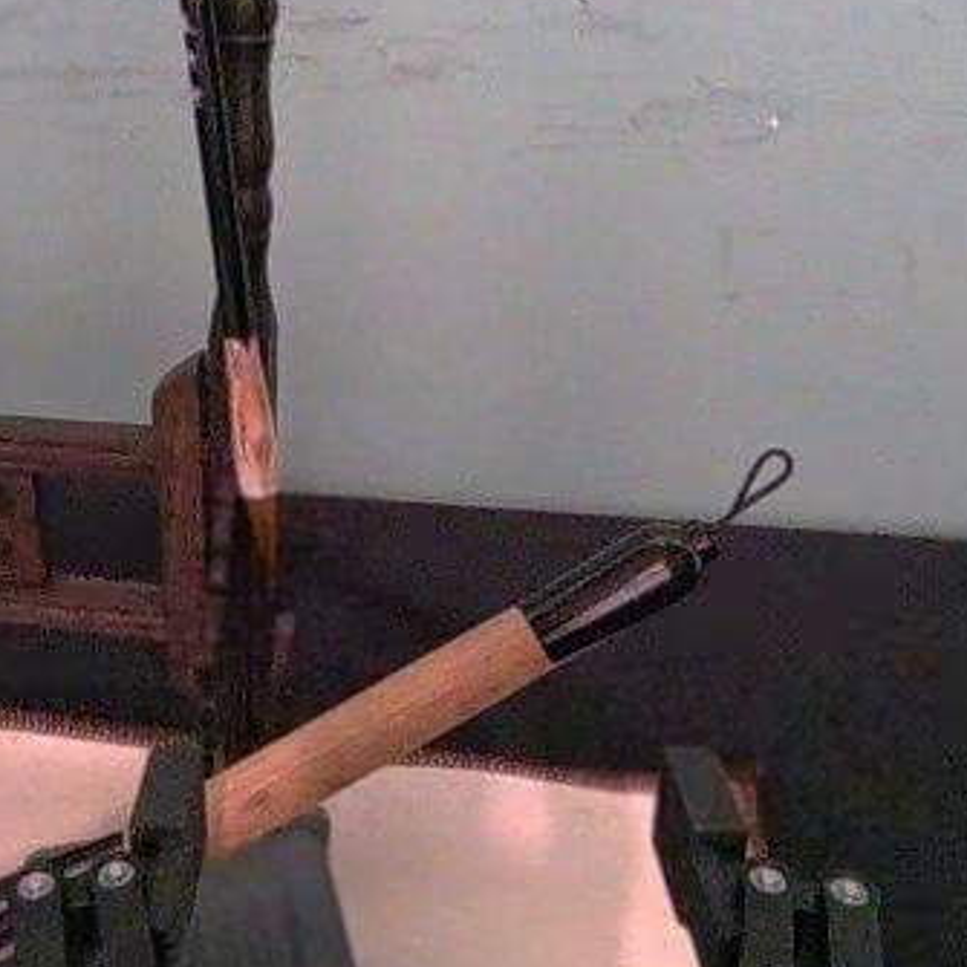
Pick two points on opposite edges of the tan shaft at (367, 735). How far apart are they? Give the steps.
Actual span ≈ 1.3 cm
Opposite edges: (347, 699), (382, 762)
Apparent span = √((382 − 347)² + (762 − 699)²) = 72 px
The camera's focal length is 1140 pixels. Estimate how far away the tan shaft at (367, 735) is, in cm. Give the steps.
Depth = focal length × actual span ÷ apparent span = 1140 × 1.3 ÷ 72 = 20.6 cm
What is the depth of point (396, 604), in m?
0.385
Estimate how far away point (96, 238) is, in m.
0.421
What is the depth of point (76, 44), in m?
0.390
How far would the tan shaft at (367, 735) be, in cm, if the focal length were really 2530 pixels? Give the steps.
Depth = focal length × actual span ÷ apparent span = 2530 × 1.3 ÷ 72 = 45.7 cm
